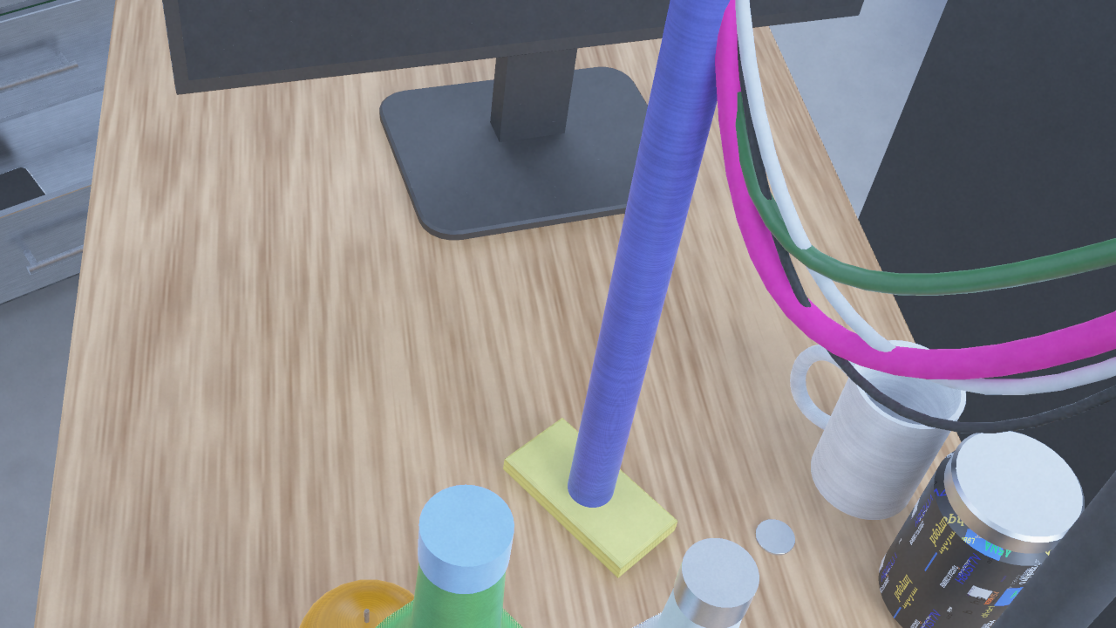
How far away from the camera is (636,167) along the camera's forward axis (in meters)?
0.546

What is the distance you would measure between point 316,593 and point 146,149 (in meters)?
0.404

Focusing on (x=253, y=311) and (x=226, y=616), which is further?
(x=253, y=311)

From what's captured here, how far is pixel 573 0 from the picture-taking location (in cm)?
86.4

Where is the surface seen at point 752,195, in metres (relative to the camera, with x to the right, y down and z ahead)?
(0.082, -0.050, 0.512)

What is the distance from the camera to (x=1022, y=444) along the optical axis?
66.1 centimetres

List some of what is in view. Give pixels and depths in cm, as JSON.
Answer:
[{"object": "jar", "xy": [979, 532], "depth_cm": 63.2}, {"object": "mug", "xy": [871, 442], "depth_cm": 71.7}]

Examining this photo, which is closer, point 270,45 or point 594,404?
point 594,404

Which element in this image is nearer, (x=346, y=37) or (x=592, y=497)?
(x=592, y=497)

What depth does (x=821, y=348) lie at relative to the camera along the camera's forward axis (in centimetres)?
75.0

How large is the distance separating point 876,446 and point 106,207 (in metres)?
0.559

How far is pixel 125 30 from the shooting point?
101.1 cm

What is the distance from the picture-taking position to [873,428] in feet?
2.329

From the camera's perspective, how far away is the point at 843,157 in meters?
2.120

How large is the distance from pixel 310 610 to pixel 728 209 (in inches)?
18.77

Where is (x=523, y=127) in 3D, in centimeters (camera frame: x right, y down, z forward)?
(-2.7, -14.6, 95.2)

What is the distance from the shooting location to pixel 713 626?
0.463 metres

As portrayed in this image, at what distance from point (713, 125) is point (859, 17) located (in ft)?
5.066
